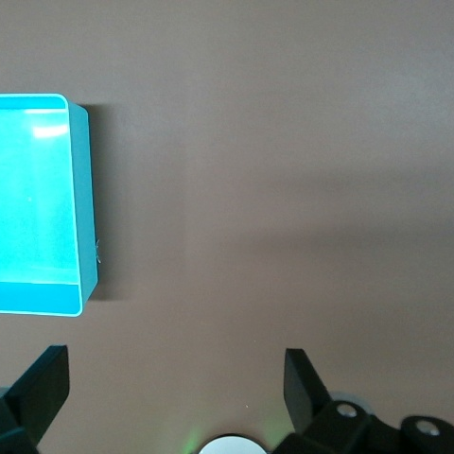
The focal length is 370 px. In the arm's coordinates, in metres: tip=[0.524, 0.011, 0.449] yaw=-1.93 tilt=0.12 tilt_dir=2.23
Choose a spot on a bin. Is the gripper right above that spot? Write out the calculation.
Bin: at (83, 207)
Spot straight below the gripper: (212, 215)
Error right in the image ≈ -0.195 m
Error up in the image ≈ 0.023 m
Image right, in the arm's axes = (cos(yaw), sin(yaw)) = (cos(-1.93), sin(-1.93)) = (-0.352, -0.936)
Image up, in the arm's axes = (-sin(yaw), cos(yaw)) = (0.936, -0.352)
Move = error right × image right + error up × image up = -0.195 × (-0.352, -0.936) + 0.023 × (0.936, -0.352) = (0.090, 0.174) m
Target = tip + move = (0.524, 0.011) + (0.090, 0.174) = (0.614, 0.185) m
Length of the move = √(0.090² + 0.174²) = 0.196 m
Lined up (within 0.02 m)? 0.196 ≥ 0.02, so no
